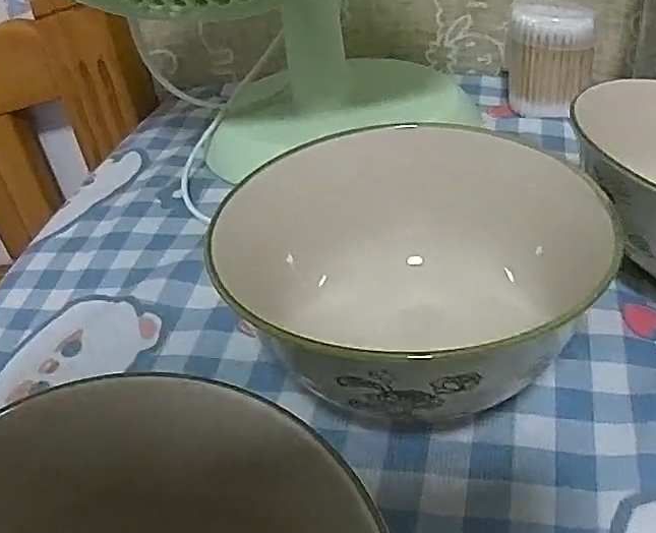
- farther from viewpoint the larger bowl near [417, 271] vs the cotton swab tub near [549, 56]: The cotton swab tub.
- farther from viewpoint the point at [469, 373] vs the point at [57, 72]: The point at [57, 72].
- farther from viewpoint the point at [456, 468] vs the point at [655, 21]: The point at [655, 21].
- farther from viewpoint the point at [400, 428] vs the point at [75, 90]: The point at [75, 90].
